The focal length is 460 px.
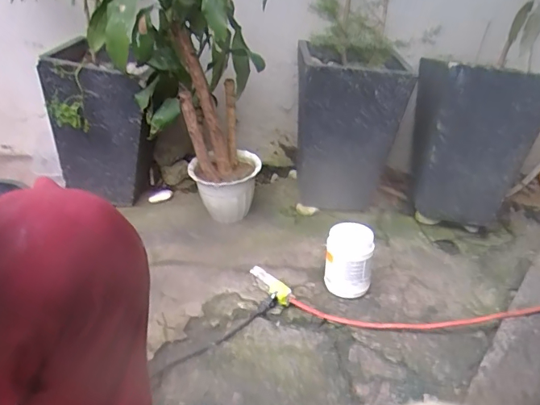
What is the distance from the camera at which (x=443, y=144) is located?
1.15 metres

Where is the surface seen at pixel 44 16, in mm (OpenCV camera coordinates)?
(-617, -509, 1267)

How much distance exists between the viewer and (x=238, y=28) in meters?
1.07

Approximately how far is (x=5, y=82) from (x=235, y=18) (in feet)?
2.75

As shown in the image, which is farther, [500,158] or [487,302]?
[500,158]

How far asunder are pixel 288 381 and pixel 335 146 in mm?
616

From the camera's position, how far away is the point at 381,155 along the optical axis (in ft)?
3.91

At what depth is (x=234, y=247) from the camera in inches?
46.33

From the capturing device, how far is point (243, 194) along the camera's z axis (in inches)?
48.28

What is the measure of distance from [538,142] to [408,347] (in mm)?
945

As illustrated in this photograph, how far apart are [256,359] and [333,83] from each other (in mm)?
633

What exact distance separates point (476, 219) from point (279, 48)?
2.384ft

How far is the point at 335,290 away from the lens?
100.6 centimetres

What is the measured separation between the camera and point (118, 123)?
3.778ft

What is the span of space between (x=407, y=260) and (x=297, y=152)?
0.50m

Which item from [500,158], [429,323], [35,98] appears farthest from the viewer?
[35,98]

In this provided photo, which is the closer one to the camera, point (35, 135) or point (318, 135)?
point (318, 135)

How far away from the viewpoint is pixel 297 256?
114.4 cm

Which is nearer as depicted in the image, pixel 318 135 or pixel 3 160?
pixel 318 135

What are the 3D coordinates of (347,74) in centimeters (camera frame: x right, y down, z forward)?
(18.0, -29.6, 107.2)

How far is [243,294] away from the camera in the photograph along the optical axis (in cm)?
100.8

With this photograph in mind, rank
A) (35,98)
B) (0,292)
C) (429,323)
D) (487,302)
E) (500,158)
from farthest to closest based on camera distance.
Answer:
(35,98) > (500,158) > (487,302) > (429,323) > (0,292)

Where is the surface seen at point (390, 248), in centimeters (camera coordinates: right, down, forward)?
(30.9, 11.9, 118.6)
